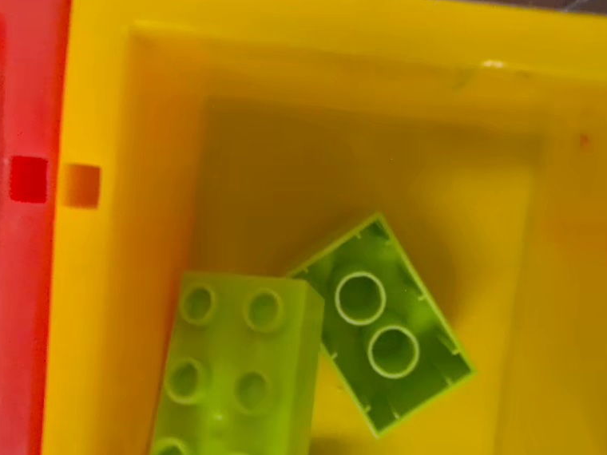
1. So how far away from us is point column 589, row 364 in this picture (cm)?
12.7 centimeters.
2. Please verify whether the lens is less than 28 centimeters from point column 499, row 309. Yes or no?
Yes.
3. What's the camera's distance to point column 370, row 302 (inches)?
5.6 inches.
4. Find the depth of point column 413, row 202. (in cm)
16.3 centimeters.
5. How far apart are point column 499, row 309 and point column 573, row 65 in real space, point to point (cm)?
9.3 centimeters.
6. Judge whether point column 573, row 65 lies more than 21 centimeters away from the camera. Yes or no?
No.
